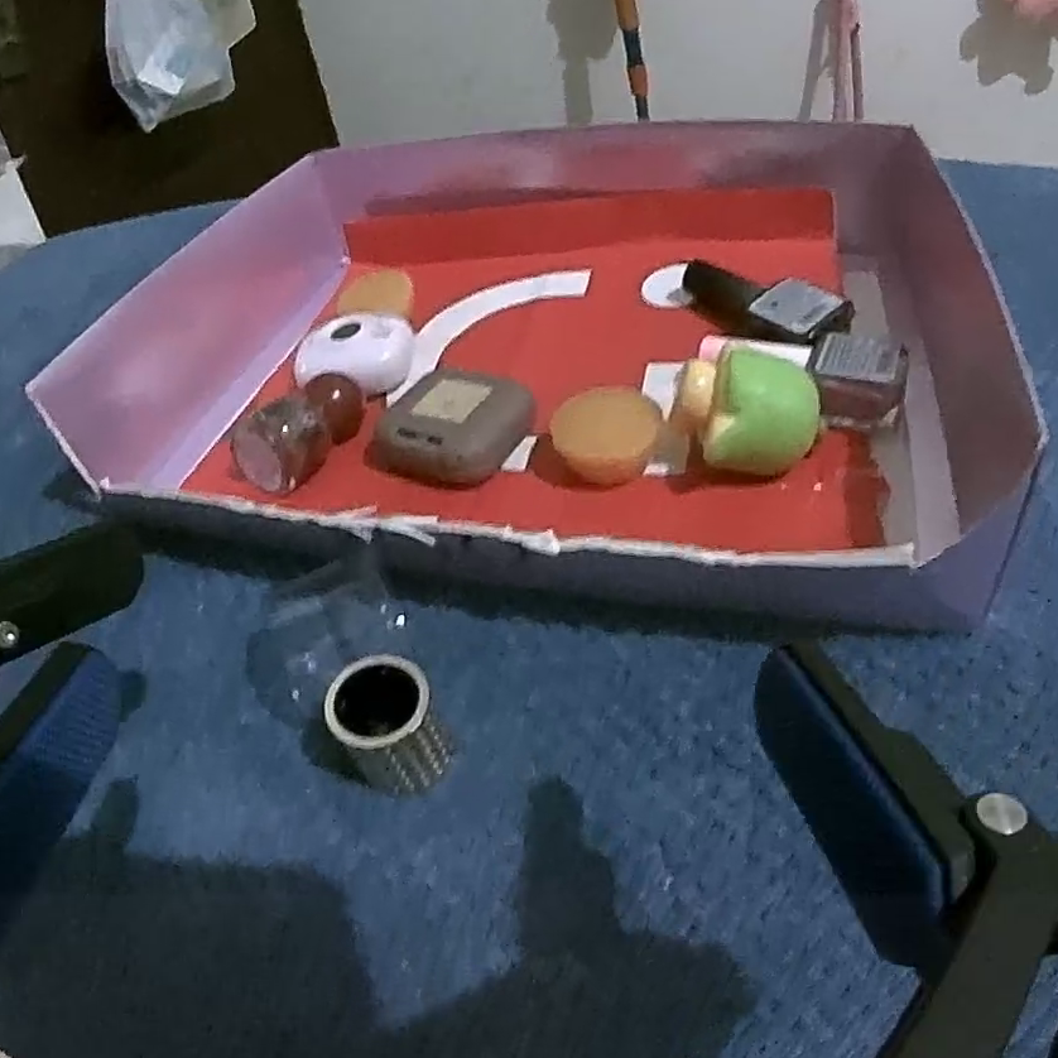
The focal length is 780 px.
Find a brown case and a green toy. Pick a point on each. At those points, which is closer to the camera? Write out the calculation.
Brown case: at (452, 426), depth ≈ 26.2 cm
Green toy: at (761, 413), depth ≈ 21.6 cm
Depths: 21.6 < 26.2
Closer to the camera: green toy
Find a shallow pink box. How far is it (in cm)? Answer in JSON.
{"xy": [181, 297], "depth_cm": 33.0}
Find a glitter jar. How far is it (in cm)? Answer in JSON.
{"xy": [288, 438], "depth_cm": 27.0}
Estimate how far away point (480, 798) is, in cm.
17.6
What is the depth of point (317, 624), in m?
0.232
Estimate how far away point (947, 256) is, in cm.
22.5
